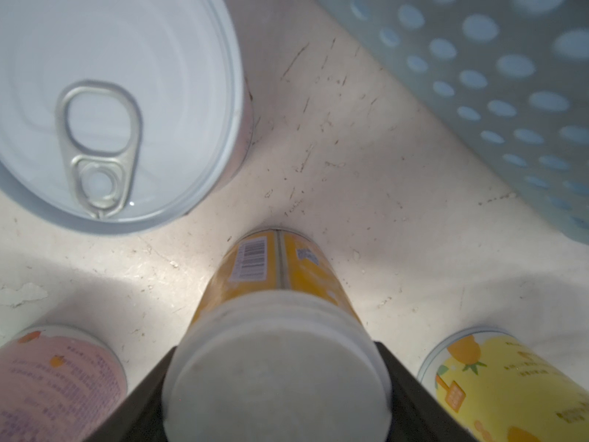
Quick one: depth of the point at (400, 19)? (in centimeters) 9.3 cm
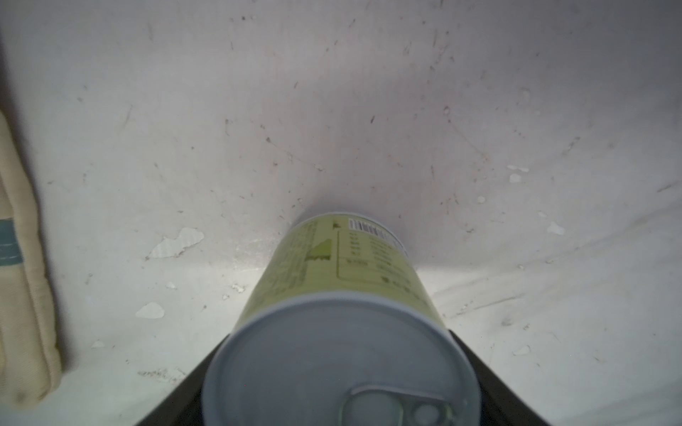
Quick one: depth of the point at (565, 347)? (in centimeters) 14.4 cm
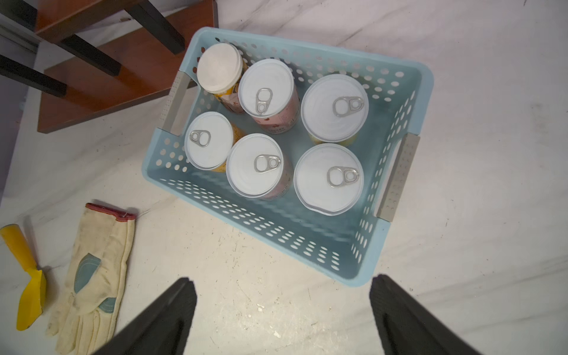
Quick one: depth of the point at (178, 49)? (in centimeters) 36.8 cm
